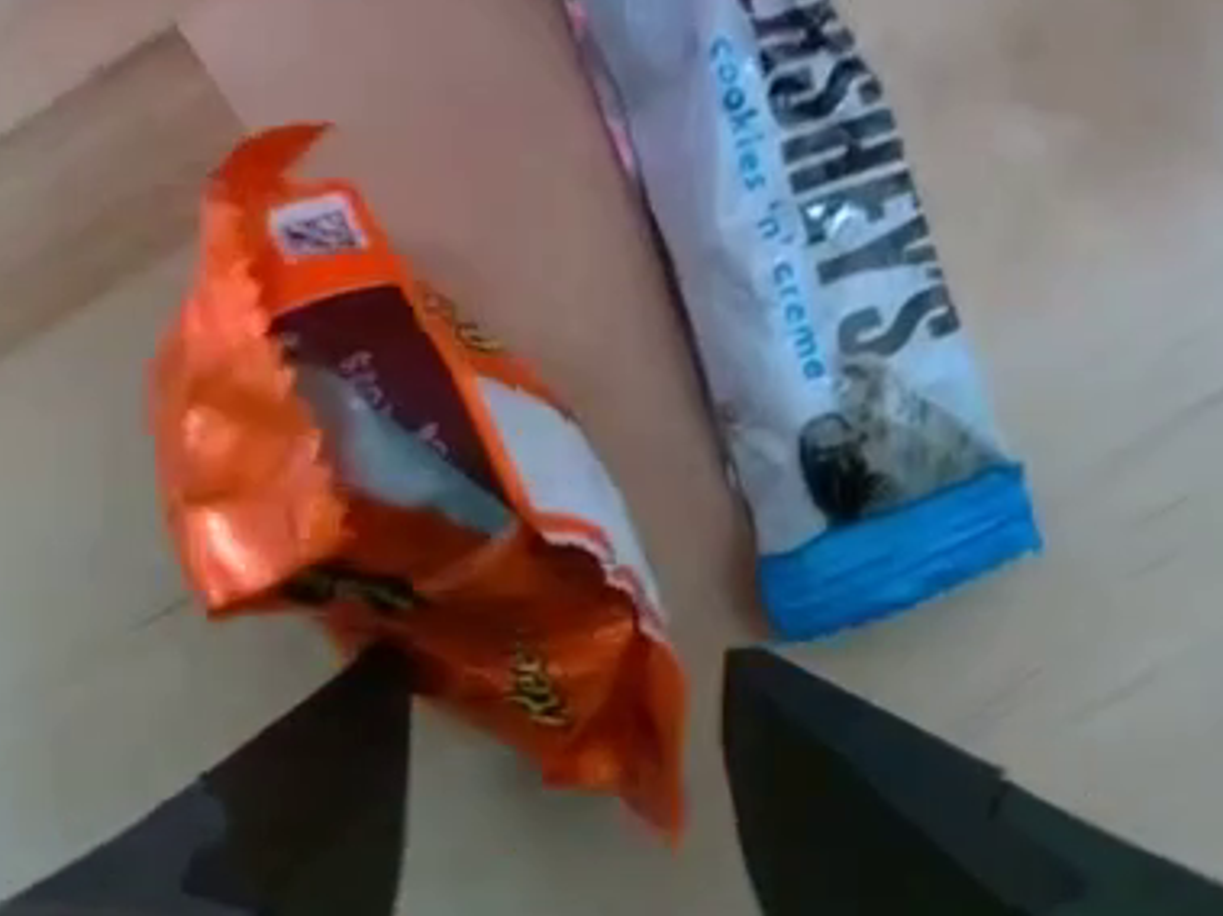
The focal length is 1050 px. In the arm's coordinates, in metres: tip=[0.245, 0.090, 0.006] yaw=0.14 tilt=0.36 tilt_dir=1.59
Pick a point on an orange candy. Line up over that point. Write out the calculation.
Orange candy: at (401, 501)
Spot straight below the gripper: (569, 691)
Gap right in the picture ≈ -0.016 m
Gap up in the picture ≈ 0.019 m
Picture right, in the arm's axes = (cos(yaw), sin(yaw)) = (cos(0.14), sin(0.14)) = (0.990, 0.140)
Picture up, in the arm's axes = (-sin(yaw), cos(yaw)) = (-0.140, 0.990)
Move = gap right · picture right + gap up · picture up = -0.016 · (0.990, 0.140) + 0.019 · (-0.140, 0.990) = (-0.018, 0.017) m
New position = tip + move = (0.245, 0.090) + (-0.018, 0.017) = (0.227, 0.107) m
Distance to move = √((-0.018)² + 0.017²) = 0.025 m
Lined up to begin with (within 0.02 m)? 0.025 ≥ 0.02, so no
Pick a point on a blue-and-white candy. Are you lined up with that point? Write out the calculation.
Blue-and-white candy: at (805, 275)
Spot straight below the gripper: (569, 691)
Gap right in the picture ≈ 0.027 m
Gap up in the picture ≈ 0.045 m
Picture right, in the arm's axes = (cos(yaw), sin(yaw)) = (cos(0.14), sin(0.14)) = (0.990, 0.140)
Picture up, in the arm's axes = (-sin(yaw), cos(yaw)) = (-0.140, 0.990)
Move = gap right · picture right + gap up · picture up = 0.027 · (0.990, 0.140) + 0.045 · (-0.140, 0.990) = (0.020, 0.048) m
New position = tip + move = (0.245, 0.090) + (0.020, 0.048) = (0.265, 0.138) m
Distance to move = √(0.020² + 0.048²) = 0.052 m
Lined up (within 0.02 m)? 0.052 ≥ 0.02, so no
